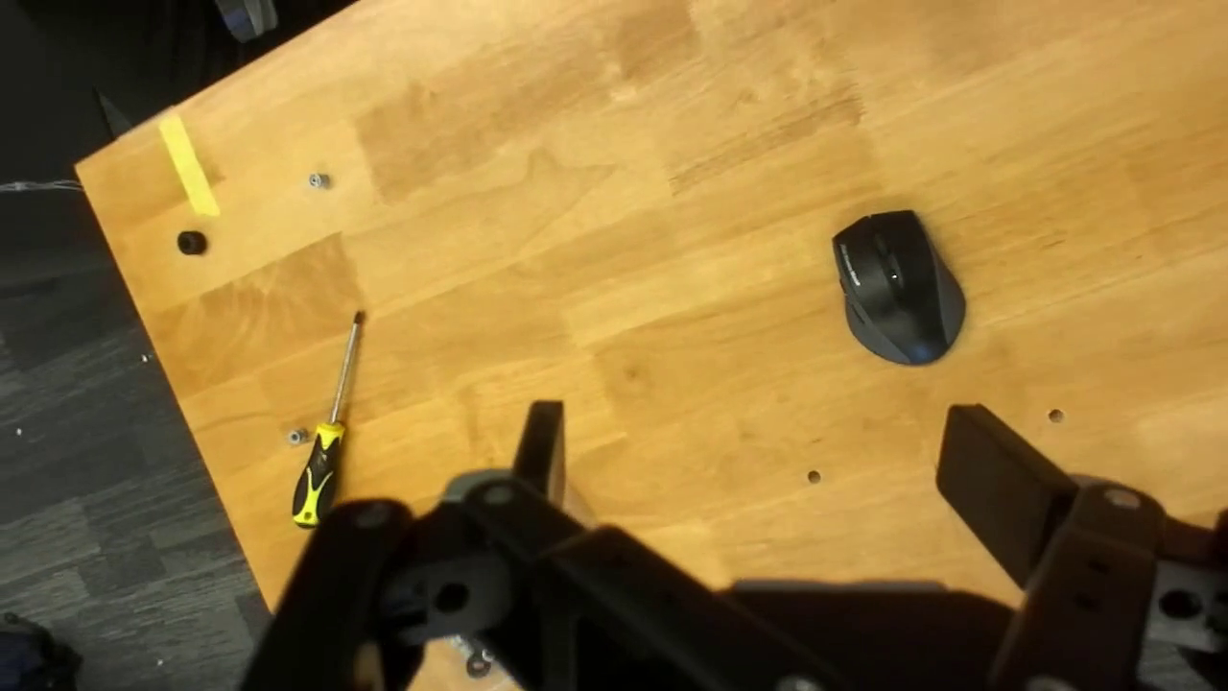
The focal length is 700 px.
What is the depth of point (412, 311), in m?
0.573
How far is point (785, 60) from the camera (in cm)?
46.4
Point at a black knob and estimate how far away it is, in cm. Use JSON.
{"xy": [192, 242], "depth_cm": 60.9}
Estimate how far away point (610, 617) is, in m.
0.083
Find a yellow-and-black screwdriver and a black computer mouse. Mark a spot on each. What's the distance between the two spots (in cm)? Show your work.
Yellow-and-black screwdriver: at (319, 471), depth ≈ 59.8 cm
Black computer mouse: at (901, 288), depth ≈ 44.4 cm
Difference across the image ≈ 45.4 cm
Depth difference = 59.8 − 44.4 = 15.4 cm
Total distance = √(difference across the image² + depth difference²) = √(45.4² + 15.4²) = 47.9 cm
